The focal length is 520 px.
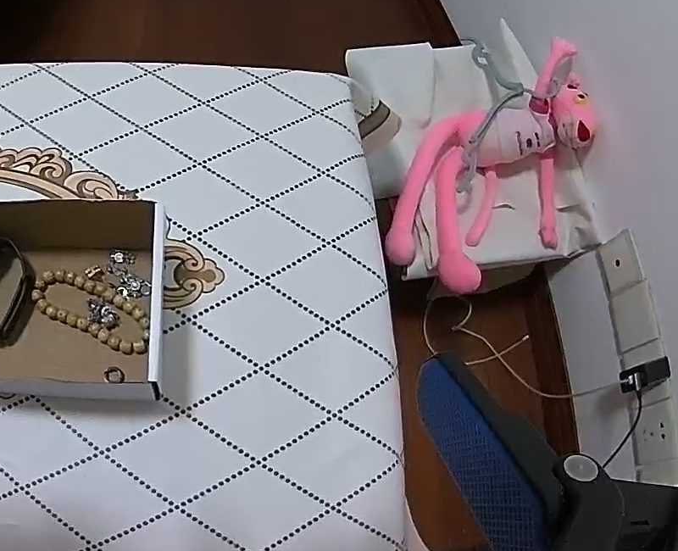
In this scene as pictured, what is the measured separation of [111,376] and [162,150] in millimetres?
196

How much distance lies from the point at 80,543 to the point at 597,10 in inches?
36.42

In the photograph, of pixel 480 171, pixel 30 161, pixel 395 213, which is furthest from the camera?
pixel 480 171

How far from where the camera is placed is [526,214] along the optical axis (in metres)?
0.82

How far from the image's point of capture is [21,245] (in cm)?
33.7

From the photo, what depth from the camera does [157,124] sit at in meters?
0.42

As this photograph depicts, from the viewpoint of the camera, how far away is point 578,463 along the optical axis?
0.268ft

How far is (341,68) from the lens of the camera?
113.0 centimetres

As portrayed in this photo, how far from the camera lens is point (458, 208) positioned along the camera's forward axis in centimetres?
78.3

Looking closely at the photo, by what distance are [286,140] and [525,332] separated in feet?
2.28

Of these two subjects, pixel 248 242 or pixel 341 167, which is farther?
pixel 341 167

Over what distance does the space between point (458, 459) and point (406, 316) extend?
32.13 inches

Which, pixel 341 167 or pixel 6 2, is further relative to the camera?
pixel 6 2

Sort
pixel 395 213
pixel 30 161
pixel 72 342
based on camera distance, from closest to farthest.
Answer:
pixel 72 342
pixel 30 161
pixel 395 213

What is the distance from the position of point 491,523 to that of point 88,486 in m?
0.30

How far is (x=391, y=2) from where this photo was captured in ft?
4.22

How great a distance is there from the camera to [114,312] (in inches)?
13.82

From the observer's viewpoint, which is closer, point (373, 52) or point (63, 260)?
point (63, 260)

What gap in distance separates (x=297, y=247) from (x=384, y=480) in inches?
7.54

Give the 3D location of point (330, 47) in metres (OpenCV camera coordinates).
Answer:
(-0.003, -0.531, 1.153)

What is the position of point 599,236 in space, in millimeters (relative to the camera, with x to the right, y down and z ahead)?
(433, -47, 783)

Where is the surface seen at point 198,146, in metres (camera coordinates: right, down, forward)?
(-0.118, -0.110, 0.425)

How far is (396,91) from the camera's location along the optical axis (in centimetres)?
84.8
